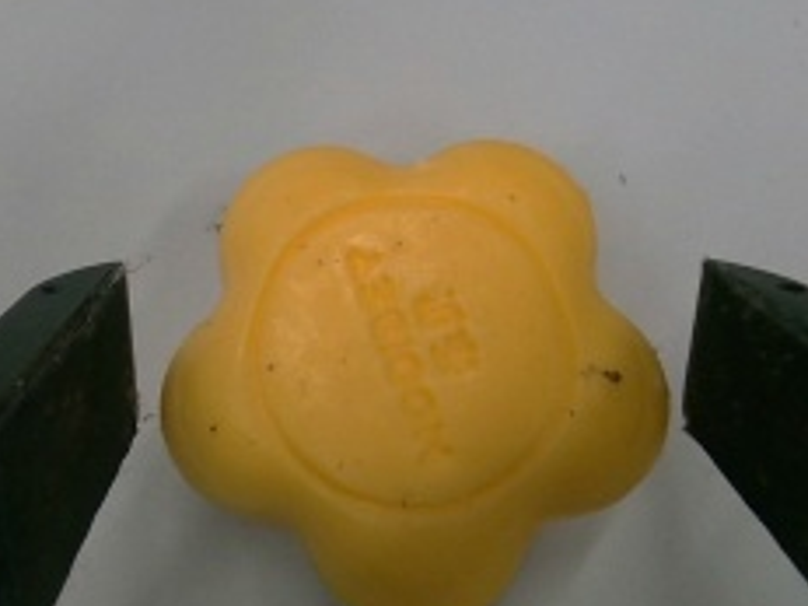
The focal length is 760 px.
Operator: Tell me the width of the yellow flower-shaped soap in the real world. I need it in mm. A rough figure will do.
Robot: About 61 millimetres.
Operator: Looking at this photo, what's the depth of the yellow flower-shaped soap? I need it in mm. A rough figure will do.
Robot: About 91 millimetres.
